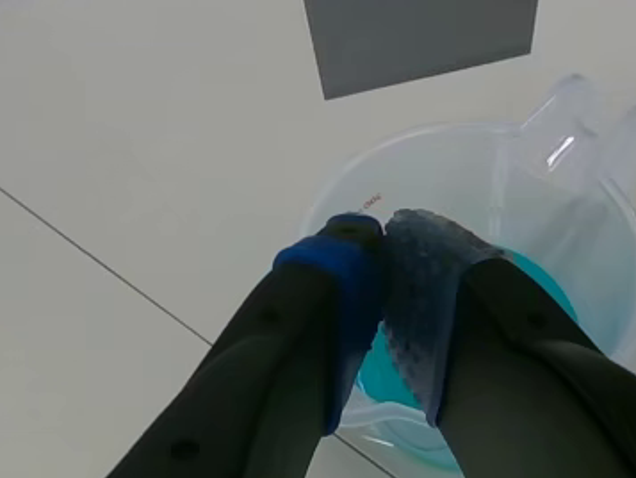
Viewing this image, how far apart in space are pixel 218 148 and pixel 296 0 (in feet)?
0.330

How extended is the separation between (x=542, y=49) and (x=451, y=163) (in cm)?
13.1

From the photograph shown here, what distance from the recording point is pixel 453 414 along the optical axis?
0.110 meters

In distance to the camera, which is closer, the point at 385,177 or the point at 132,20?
the point at 385,177

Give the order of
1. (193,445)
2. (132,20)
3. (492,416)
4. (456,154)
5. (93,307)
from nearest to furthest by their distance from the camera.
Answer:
1. (193,445)
2. (492,416)
3. (456,154)
4. (93,307)
5. (132,20)

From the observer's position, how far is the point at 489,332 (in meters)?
0.094

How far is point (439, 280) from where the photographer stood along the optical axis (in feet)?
0.360

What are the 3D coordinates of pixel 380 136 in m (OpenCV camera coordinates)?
(0.028, -0.047, 0.317)

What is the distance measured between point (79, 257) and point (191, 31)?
0.456 feet

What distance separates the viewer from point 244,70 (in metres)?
0.353

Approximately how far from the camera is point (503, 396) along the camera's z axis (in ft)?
0.300

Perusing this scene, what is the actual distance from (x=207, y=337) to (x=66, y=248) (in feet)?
0.283

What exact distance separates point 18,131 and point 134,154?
7.2cm

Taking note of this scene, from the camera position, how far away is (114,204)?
1.077ft

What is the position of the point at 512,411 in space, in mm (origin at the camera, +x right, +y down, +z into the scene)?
(25, 22, 89)

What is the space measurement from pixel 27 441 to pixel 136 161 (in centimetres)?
13.4

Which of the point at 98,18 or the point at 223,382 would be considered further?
the point at 98,18

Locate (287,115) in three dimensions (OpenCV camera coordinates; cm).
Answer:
(-1.4, -5.9, 33.4)

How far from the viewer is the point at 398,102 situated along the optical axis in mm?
326

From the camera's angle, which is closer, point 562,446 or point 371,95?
point 562,446

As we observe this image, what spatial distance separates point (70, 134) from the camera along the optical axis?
355mm

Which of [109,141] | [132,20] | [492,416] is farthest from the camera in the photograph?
[132,20]

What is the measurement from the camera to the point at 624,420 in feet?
0.236
